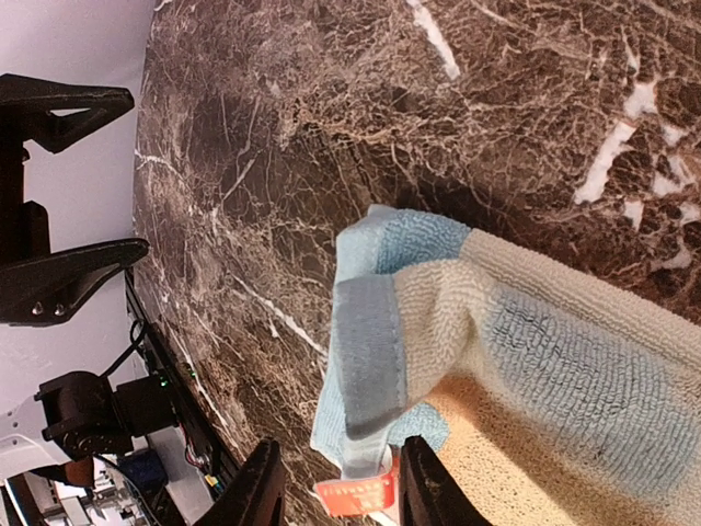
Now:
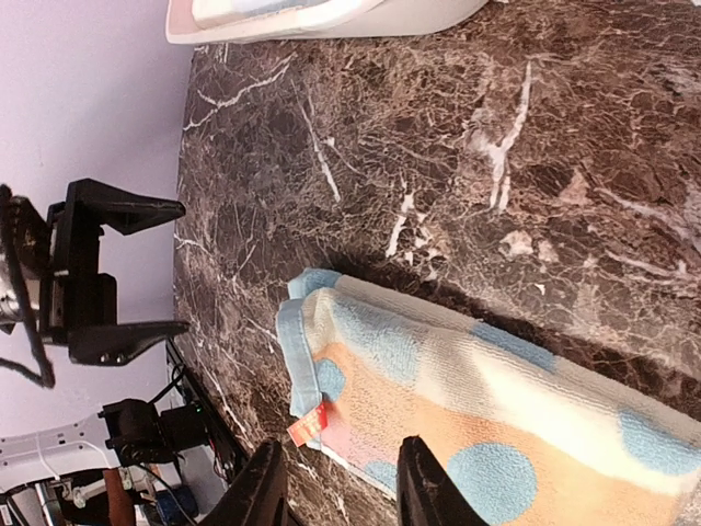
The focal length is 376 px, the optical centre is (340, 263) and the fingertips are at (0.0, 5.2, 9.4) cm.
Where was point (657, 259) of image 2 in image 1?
out of view
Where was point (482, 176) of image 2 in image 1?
out of view
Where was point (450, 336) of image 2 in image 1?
out of view
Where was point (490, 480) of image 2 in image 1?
out of view
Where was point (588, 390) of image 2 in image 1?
out of view
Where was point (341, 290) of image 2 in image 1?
[489, 271]
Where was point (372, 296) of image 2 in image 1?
[561, 290]
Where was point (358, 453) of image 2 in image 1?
out of view
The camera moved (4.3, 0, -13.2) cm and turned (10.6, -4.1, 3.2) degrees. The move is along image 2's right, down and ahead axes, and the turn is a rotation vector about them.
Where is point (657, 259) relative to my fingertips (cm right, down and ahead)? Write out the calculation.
In image 1: out of view, so can't triangulate
Depth: about 10.7 cm
Right of the camera: about 12.0 cm
Down from the camera: about -0.2 cm
From the fingertips = (right, down, depth) - fingertips = (12.0, -0.2, 10.7) - (0.0, 5.2, 9.4) = (12.0, -5.4, 1.3) cm
Between the fingers? no
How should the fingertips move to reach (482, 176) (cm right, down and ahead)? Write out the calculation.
In image 1: out of view, so can't triangulate
Depth: about 16.5 cm
Right of the camera: about 6.7 cm
Down from the camera: about -4.1 cm
From the fingertips = (right, down, depth) - fingertips = (6.7, -4.1, 16.5) - (0.0, 5.2, 9.4) = (6.7, -9.3, 7.1) cm
Between the fingers? no
